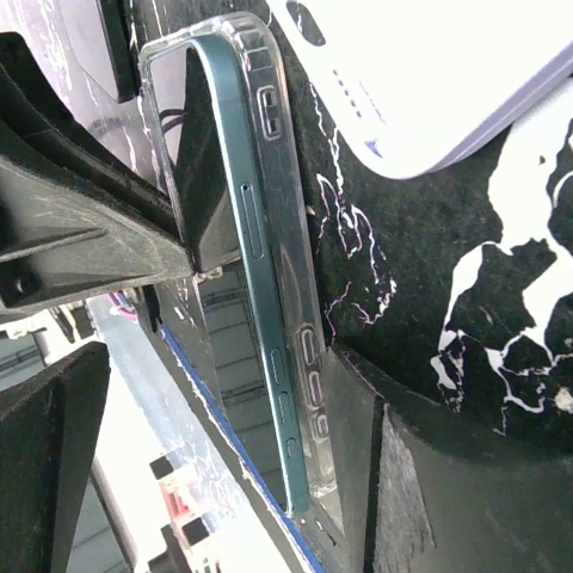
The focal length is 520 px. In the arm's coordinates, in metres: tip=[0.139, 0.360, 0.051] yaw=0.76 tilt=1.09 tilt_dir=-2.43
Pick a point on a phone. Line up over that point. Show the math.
Phone: pixel (211, 74)
Spot straight below the gripper: (306, 312)
Error right in the picture ≈ -0.025 m
Error up in the picture ≈ 0.068 m
Picture right, in the arm's axes = (cos(yaw), sin(yaw)) = (cos(0.76), sin(0.76)) = (0.725, 0.689)
Picture up, in the arm's axes = (-sin(yaw), cos(yaw)) = (-0.689, 0.725)
Move = error right * picture right + error up * picture up = -0.025 * (0.725, 0.689) + 0.068 * (-0.689, 0.725) = (-0.065, 0.032) m
Goal = tip + move = (0.139, 0.360) + (-0.065, 0.032) = (0.074, 0.392) m
Distance to move = sqrt((-0.065)^2 + 0.032^2) = 0.072 m
Lined up before moving (within 0.02 m)? 0.072 >= 0.02, so no
